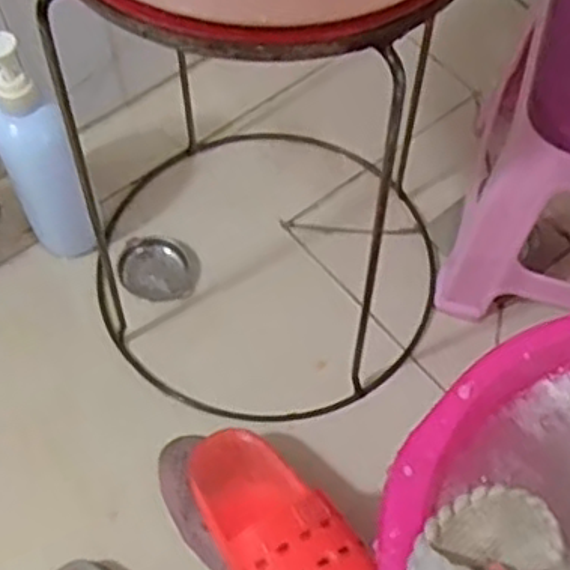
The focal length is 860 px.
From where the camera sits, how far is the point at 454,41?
3.442 feet

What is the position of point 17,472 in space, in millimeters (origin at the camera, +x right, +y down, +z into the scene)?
(-252, 177, 803)

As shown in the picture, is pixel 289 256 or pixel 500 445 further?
pixel 289 256

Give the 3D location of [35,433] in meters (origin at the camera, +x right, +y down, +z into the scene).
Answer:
(-0.240, 0.143, 0.821)

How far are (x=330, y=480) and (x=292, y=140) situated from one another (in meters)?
0.402

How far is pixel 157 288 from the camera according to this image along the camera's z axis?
2.926ft

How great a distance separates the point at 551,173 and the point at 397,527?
31.7 cm

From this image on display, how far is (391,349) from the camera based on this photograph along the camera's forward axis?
85.0 cm

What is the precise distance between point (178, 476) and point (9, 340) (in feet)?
0.817

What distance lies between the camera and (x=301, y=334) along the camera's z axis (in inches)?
34.36

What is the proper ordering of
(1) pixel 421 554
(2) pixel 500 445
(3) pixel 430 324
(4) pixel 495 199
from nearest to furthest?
(1) pixel 421 554
(2) pixel 500 445
(4) pixel 495 199
(3) pixel 430 324

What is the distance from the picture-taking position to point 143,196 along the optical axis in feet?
3.114

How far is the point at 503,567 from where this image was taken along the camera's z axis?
0.550 meters

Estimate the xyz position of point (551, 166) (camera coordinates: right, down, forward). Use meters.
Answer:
(0.215, -0.096, 0.695)

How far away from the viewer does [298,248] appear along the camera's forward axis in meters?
0.922

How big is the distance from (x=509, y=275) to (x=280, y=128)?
0.331 meters

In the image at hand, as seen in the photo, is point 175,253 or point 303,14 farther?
point 175,253

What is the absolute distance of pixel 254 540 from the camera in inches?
24.95

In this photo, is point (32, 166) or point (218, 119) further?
point (218, 119)

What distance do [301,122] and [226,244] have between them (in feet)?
0.578

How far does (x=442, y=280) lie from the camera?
0.878 meters

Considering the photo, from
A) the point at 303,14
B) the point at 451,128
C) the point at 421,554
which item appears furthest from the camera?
the point at 451,128

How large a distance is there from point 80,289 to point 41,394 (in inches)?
4.62
